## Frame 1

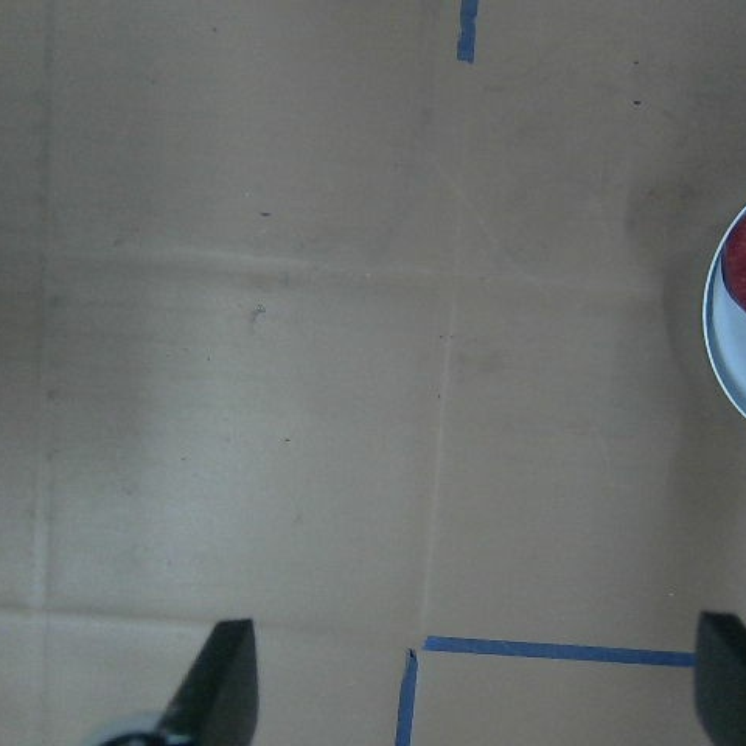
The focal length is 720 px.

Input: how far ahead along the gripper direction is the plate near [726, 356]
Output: Roughly 30.3 cm.
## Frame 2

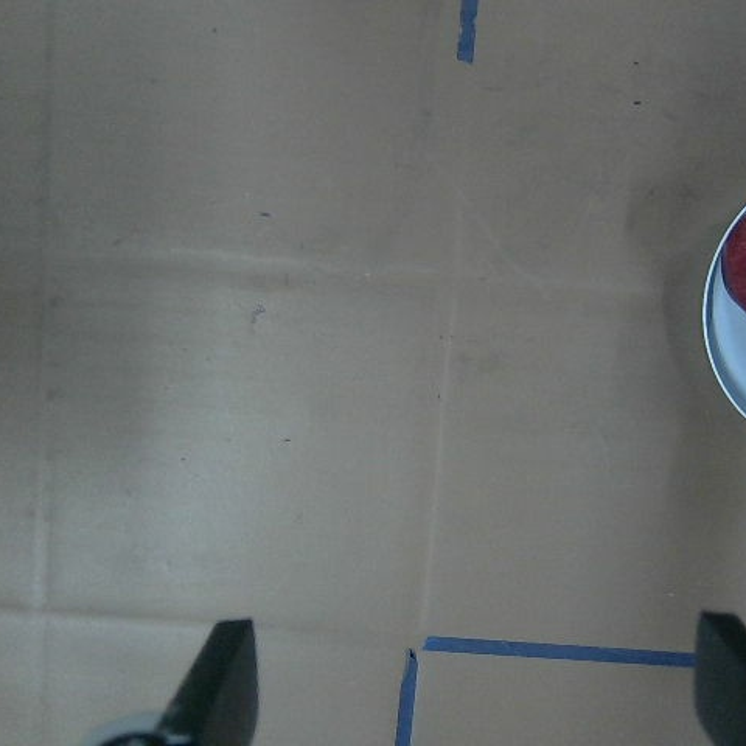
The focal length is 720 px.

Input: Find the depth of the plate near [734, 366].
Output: I'd say 45.8 cm.
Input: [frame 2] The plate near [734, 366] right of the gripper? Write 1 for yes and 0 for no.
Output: 1
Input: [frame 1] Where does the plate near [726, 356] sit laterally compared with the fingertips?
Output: Best guess: 18.2 cm to the right.
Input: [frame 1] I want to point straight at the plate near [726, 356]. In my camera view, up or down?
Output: Nudge it up.
